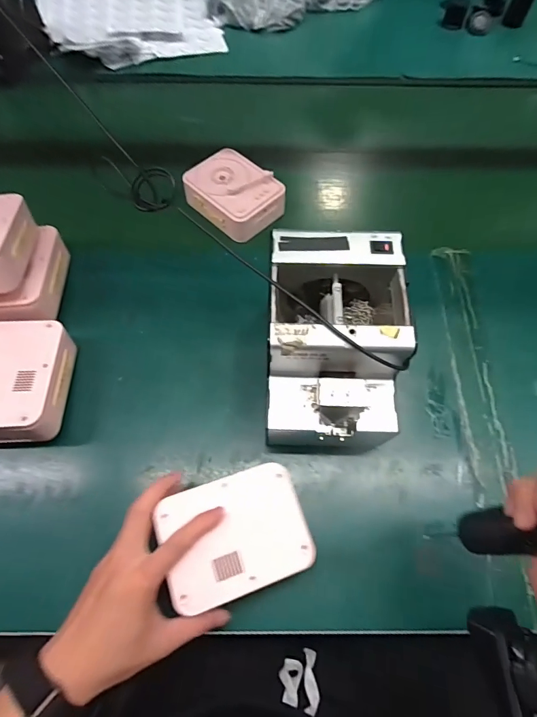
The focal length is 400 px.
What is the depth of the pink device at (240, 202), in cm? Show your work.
Edges: (196, 165), (272, 225)
Physical size ≈ 13.8 cm
Size in pixels = √((272 - 196)² + (225 - 165)²) = 97 px
Depth = focal length · physical size / size in pixels = 400 · 13.8 / 97 = 56.9 cm
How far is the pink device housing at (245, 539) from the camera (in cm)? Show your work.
Edges: (166, 584), (310, 533)
Physical size ≈ 13.8 cm
Size in pixels = √((310 - 166)² + (584 - 533)²) = 153 px
Depth = focal length · physical size / size in pixels = 400 · 13.8 / 153 = 36.1 cm
